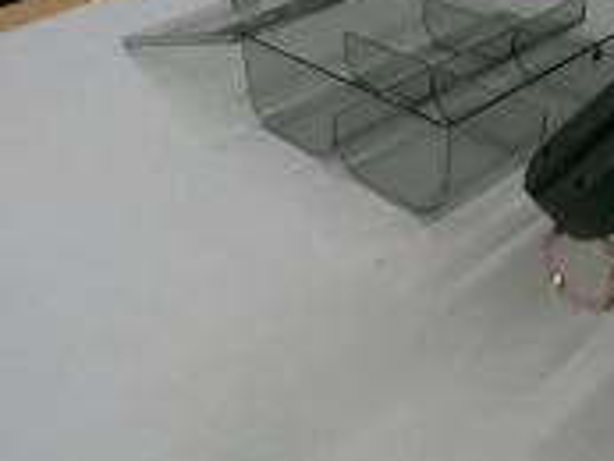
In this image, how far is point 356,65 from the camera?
38.9 cm

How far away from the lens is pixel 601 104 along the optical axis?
0.698ft

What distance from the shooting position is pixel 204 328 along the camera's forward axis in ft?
0.870

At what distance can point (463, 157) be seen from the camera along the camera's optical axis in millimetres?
289

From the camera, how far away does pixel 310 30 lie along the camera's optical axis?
373mm

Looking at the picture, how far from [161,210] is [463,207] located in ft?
0.406

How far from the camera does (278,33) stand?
36.0 centimetres

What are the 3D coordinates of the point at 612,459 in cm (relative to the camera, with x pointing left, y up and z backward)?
(-8.4, -6.3, -21.2)

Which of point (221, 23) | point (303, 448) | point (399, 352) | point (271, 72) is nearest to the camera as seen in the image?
point (303, 448)

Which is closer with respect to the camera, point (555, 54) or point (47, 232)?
point (47, 232)

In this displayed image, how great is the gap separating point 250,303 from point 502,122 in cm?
11.7

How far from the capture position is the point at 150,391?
0.798 feet

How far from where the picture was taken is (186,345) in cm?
25.8

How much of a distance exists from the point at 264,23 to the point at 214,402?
7.45 inches

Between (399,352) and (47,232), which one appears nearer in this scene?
(399,352)

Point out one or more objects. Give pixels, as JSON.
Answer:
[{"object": "small beaded ring", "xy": [583, 271]}]

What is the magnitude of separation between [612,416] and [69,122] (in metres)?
0.288

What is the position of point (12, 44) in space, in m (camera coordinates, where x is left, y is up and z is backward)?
(0.182, 0.115, -0.473)
